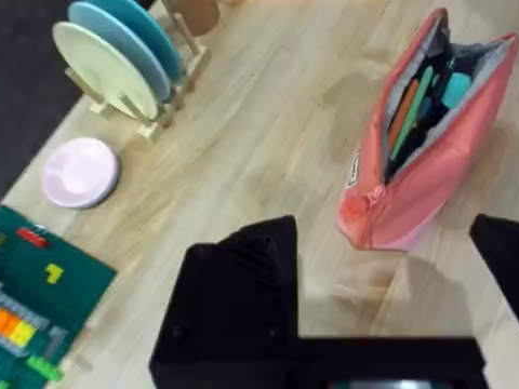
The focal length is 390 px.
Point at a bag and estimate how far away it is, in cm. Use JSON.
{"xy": [393, 199], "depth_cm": 30.3}
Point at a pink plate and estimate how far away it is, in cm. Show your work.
Position in the image: (80, 168)
Opposite edges: (43, 173), (118, 173)
Apparent size = 118 - 43 = 75 px
True size: about 8.3 cm
Depth = focal length * true size / apparent size = 390 * 8.3 / 75 = 43.2 cm
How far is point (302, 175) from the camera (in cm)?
40.8
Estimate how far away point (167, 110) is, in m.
0.433
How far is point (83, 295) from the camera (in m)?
0.386
